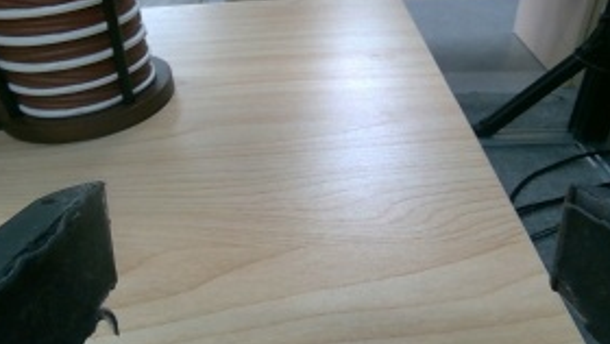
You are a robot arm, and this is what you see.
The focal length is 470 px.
- farther from viewpoint the surface at (51, 42) vs the surface at (486, 332): the surface at (51, 42)
- the surface at (147, 155) camera distance: 24.5 cm
- the surface at (428, 18) distance from lens: 228.8 cm
- depth of the surface at (539, 70): 177.4 cm
